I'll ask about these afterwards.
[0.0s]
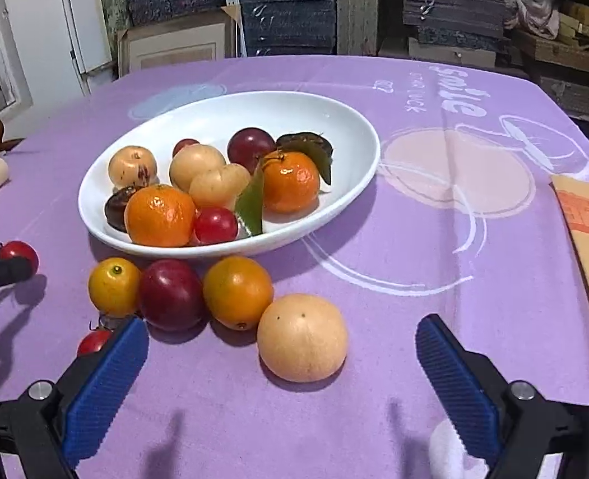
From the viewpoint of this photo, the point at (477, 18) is 95.1 centimeters away.
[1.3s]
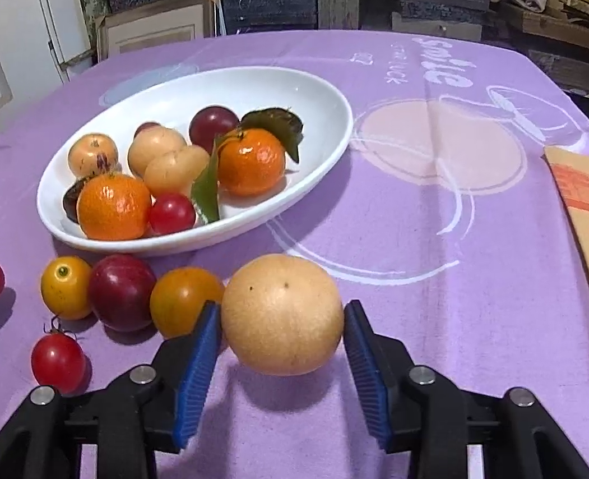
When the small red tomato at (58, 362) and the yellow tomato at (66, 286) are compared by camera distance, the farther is the yellow tomato.
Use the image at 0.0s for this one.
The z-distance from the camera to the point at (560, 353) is 15.0 centimeters.
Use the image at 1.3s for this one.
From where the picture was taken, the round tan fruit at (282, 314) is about 11.3 centimeters away.
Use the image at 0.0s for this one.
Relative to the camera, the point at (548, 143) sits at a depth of 32.8 centimeters.
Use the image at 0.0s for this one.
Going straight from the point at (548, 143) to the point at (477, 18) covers 100.4 centimeters.
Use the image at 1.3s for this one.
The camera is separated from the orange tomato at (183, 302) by 14.3 centimeters.
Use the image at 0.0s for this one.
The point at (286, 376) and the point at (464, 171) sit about 24.5 centimeters from each other.
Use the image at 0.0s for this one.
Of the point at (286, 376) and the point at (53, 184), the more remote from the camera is the point at (53, 184).
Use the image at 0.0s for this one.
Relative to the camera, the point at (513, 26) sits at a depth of 96.2 centimeters.
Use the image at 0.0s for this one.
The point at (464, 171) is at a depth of 28.8 centimeters.
